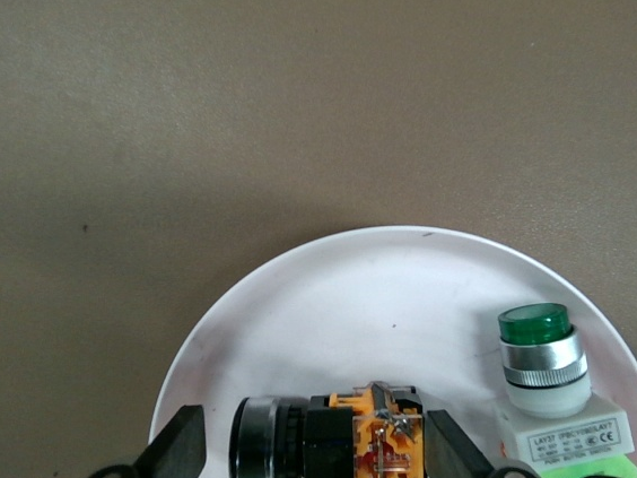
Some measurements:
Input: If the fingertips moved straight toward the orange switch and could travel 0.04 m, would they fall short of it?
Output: no
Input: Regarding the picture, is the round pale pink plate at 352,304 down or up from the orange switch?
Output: up
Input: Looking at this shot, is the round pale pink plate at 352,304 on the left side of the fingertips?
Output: no
